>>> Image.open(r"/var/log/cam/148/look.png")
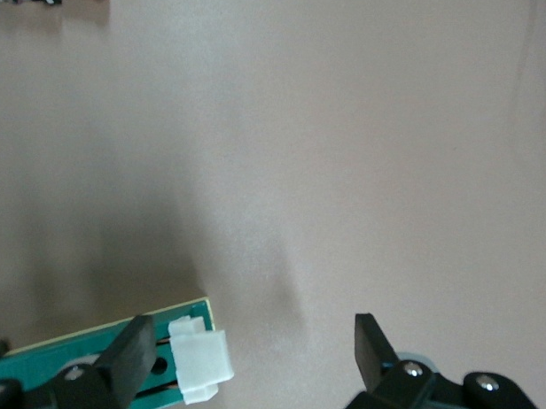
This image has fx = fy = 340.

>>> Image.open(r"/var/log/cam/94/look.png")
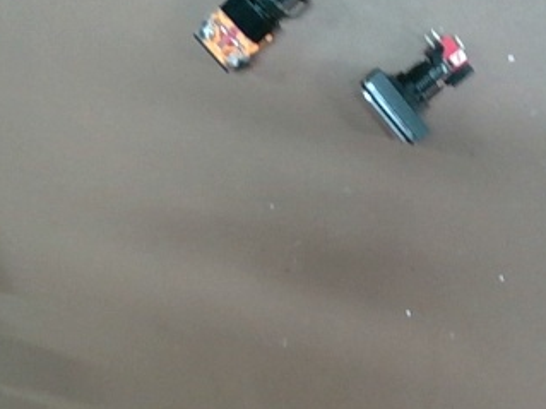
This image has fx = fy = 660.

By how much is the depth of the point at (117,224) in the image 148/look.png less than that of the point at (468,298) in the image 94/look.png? 23.4cm
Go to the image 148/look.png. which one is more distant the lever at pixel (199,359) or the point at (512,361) The point at (512,361)
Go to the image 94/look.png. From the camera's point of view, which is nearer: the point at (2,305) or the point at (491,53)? The point at (491,53)
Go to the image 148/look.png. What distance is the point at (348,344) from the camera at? Approximately 23.9cm
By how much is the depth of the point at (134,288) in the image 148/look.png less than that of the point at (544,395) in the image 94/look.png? 24.8cm
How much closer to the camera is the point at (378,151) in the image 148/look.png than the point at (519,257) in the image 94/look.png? 17.7cm
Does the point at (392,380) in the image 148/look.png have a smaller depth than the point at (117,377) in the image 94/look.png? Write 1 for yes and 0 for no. 1
